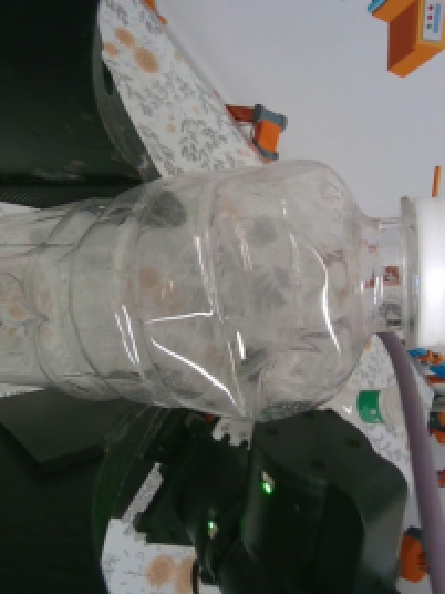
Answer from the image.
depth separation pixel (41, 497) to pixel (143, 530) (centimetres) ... 19
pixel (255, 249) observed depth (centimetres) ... 7
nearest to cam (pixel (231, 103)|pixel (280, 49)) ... pixel (280, 49)
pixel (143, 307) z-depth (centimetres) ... 7
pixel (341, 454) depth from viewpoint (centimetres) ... 16
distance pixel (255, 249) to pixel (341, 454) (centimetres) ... 13
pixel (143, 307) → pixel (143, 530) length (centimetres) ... 24
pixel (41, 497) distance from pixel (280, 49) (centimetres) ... 65
